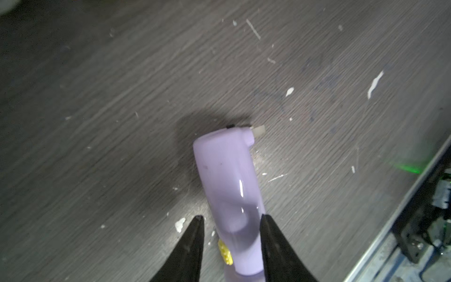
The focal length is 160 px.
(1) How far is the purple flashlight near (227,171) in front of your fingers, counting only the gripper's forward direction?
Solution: 8 millimeters
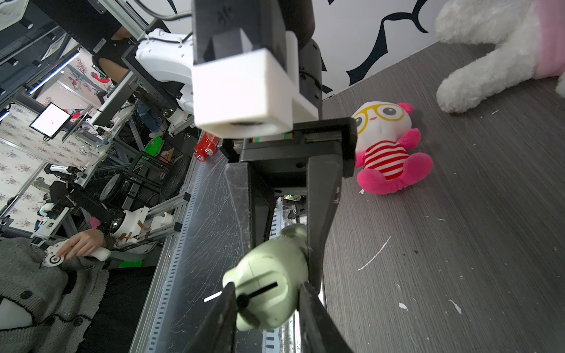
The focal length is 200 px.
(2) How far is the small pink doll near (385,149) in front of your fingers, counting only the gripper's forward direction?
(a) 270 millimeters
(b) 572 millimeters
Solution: a
